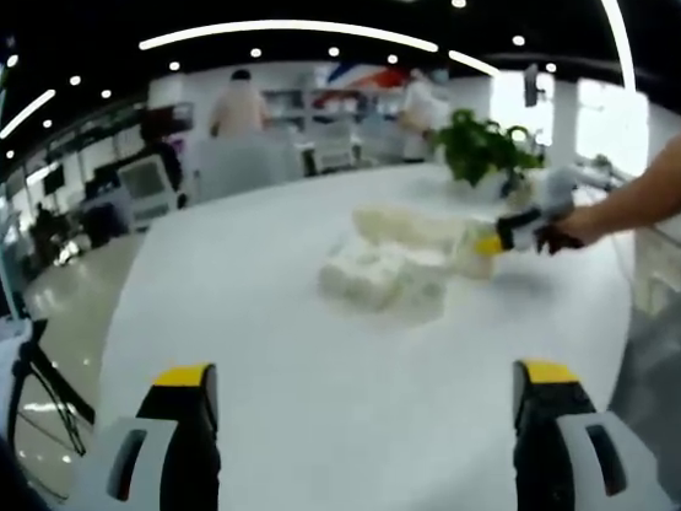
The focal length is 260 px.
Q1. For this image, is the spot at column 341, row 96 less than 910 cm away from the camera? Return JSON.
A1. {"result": true}

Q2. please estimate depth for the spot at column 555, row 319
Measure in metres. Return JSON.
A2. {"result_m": 0.282}

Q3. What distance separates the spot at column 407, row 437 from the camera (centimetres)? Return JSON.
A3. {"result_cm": 19.1}

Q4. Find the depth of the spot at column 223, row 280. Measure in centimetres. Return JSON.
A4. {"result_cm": 44.3}

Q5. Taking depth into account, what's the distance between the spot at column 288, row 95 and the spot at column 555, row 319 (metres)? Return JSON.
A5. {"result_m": 5.502}

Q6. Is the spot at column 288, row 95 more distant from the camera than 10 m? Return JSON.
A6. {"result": false}

